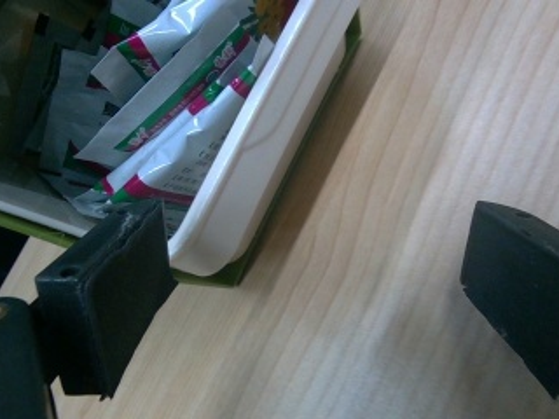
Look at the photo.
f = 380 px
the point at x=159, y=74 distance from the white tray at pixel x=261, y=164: 4.3 cm
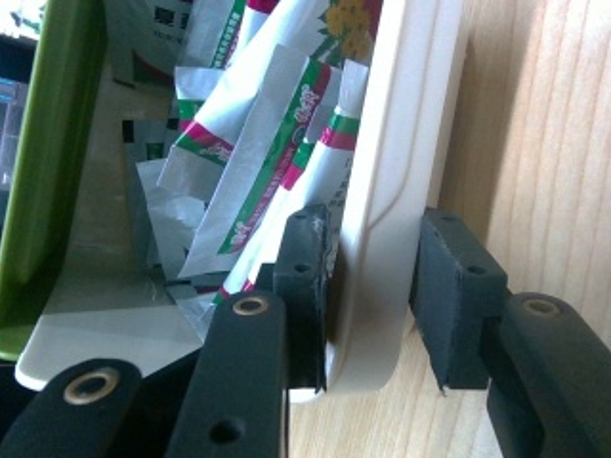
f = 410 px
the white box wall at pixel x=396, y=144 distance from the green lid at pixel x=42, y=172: 10.3 cm
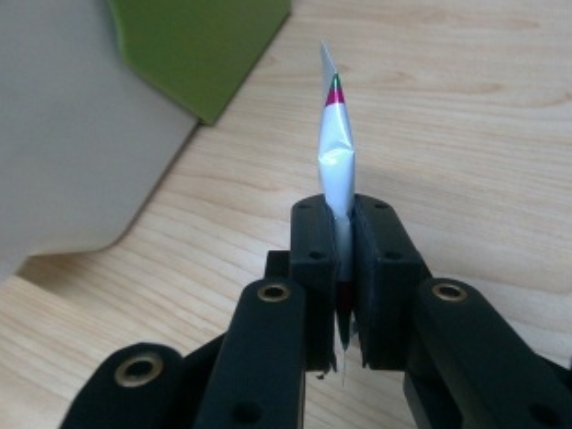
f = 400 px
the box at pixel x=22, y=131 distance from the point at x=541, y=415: 16.3 cm
